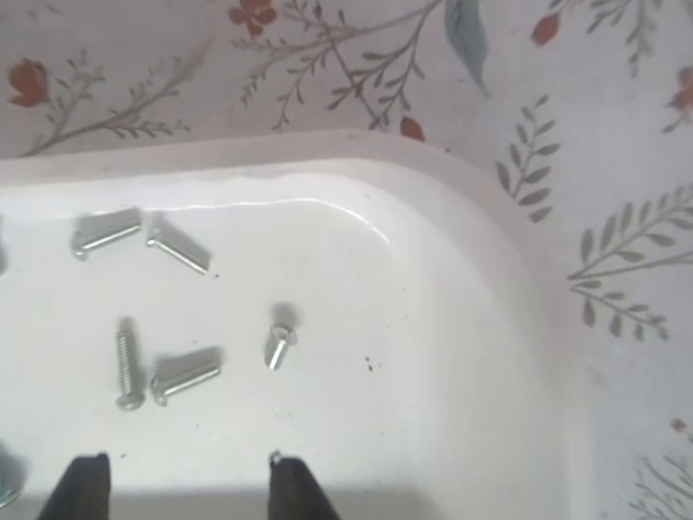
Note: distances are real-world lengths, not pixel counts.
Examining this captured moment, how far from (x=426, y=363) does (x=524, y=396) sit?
0.163 ft

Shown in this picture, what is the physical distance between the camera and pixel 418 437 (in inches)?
7.79

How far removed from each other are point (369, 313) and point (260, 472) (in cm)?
6.3

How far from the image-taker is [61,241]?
16.4cm

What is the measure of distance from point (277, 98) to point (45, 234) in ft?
0.297

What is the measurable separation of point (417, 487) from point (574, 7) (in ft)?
0.503

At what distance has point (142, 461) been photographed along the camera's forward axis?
182 millimetres

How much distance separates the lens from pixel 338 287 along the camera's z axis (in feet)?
0.607

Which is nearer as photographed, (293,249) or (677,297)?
(293,249)

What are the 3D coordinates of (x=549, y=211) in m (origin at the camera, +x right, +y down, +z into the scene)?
(0.061, -0.016, 0.198)

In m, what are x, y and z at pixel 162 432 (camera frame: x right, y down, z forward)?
(-0.063, 0.056, 0.182)

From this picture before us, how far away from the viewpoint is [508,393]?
155 mm

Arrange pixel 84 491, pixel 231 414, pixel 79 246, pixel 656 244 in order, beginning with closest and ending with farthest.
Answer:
pixel 84 491, pixel 79 246, pixel 231 414, pixel 656 244

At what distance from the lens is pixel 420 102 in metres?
0.185

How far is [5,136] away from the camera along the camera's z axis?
0.520ft

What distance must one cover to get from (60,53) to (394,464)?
0.564 ft

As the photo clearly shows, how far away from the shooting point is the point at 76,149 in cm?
16.4

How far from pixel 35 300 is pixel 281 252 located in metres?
0.086

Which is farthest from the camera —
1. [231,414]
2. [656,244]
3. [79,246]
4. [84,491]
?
[656,244]

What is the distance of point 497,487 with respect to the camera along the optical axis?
0.168m

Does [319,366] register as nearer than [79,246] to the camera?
No

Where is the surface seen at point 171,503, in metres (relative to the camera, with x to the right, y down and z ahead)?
(-0.061, 0.079, 0.186)

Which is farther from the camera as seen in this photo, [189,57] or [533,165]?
[533,165]
